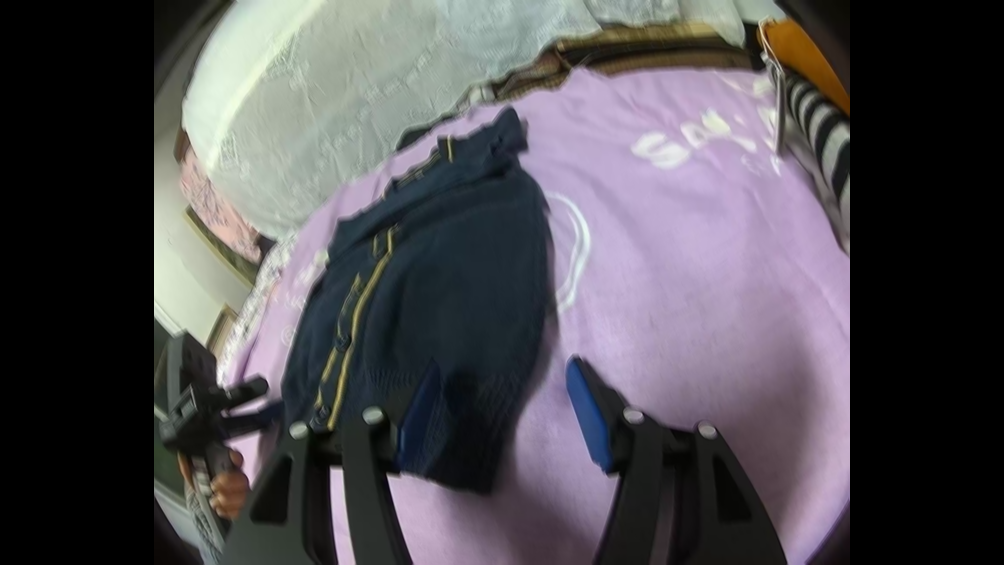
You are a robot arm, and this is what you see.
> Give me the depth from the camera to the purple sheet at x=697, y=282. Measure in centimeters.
10.1 cm
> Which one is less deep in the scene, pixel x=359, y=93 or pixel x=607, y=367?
Pixel x=607, y=367
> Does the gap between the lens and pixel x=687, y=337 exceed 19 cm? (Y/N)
N
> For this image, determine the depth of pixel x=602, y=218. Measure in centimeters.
15.7 cm
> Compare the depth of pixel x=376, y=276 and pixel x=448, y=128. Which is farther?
Pixel x=448, y=128
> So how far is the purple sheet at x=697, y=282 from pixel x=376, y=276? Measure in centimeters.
24.7 cm
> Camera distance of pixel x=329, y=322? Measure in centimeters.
22.5 cm
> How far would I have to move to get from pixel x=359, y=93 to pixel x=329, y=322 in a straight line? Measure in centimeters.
64.7 cm
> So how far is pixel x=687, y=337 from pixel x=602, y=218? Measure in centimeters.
9.4 cm
